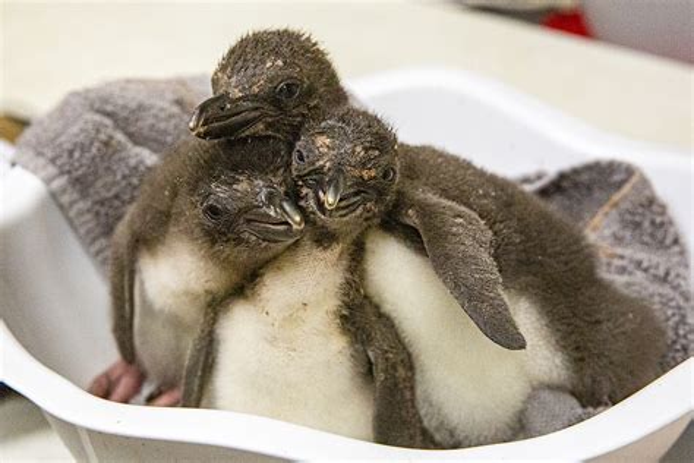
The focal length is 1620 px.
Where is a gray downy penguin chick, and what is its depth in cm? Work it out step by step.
Pixel: (521, 268)
Edges: (249, 40), (644, 383)
Size in pixels = √((644 - 249)² + (383 - 40)²) = 523 px
Actual size ≈ 36.0 cm
Distance = focal length · actual size / size in pixels = 1620 · 36.0 / 523 = 111.5 cm
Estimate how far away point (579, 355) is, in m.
1.109
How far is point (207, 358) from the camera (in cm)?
111.2
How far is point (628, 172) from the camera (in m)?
1.351
